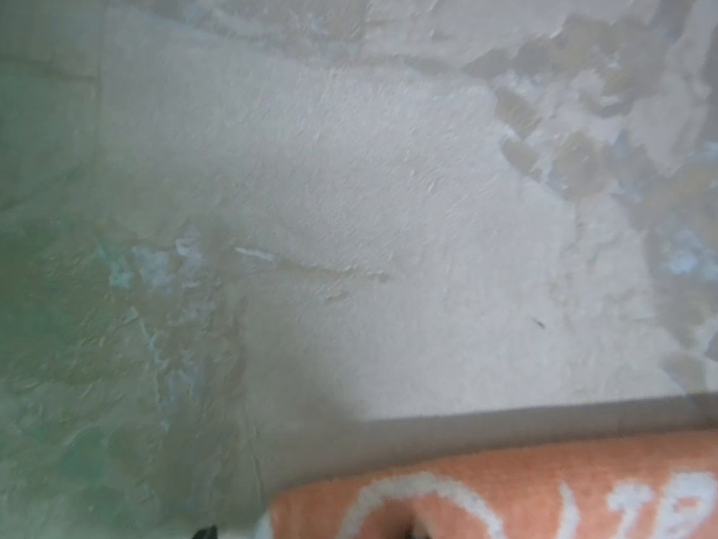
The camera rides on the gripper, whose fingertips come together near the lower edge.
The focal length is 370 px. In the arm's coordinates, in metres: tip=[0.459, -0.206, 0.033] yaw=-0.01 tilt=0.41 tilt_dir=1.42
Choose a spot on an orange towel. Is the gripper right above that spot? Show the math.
Orange towel: at (678, 536)
Going straight down, the gripper lands at: (306, 483)
Error right in the image ≈ 0.104 m
Error up in the image ≈ -0.012 m
Image right, in the arm's axes = (cos(yaw), sin(yaw)) = (cos(-0.01), sin(-0.01)) = (1.000, -0.010)
Image up, in the arm's axes = (-sin(yaw), cos(yaw)) = (0.010, 1.000)
Move = error right × image right + error up × image up = 0.104 × (1.000, -0.010) + (-0.012) × (0.010, 1.000) = (0.104, -0.013) m
New position = tip + move = (0.459, -0.206) + (0.104, -0.013) = (0.563, -0.219) m
Length of the move = √(0.104² + (-0.013)²) = 0.105 m
Lined up (within 0.02 m)? 0.105 ≥ 0.02, so no
